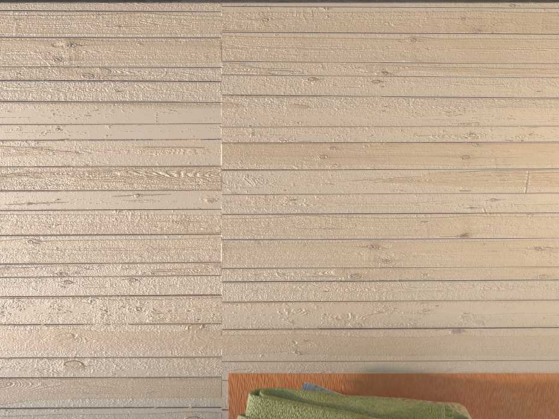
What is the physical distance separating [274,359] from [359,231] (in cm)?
26

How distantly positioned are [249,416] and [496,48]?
72 cm

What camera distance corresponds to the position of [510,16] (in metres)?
0.90

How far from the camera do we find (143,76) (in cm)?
91

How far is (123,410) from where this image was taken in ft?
3.01

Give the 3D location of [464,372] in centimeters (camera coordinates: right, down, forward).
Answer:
(31, 28, 91)

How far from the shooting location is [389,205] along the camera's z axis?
908 mm

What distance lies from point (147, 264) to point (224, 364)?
21 cm

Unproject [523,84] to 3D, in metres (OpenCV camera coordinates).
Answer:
(0.41, -0.21, 0.90)

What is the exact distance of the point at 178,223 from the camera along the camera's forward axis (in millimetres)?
914

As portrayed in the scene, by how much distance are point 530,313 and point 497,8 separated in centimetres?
52

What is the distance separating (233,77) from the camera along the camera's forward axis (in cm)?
91

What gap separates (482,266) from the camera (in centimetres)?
91

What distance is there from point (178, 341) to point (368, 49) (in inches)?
23.3

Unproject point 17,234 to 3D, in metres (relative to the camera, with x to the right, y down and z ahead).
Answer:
(-0.44, 0.04, 0.92)

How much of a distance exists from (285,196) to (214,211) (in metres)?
0.12

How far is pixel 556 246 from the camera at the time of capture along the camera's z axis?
0.90m

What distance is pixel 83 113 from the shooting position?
3.00 ft
